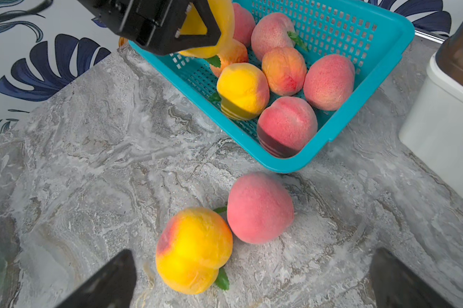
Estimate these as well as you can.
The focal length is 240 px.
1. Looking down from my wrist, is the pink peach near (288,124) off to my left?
no
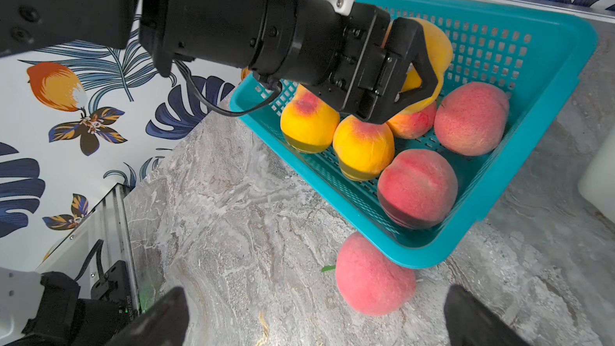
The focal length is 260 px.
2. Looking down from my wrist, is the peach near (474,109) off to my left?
no
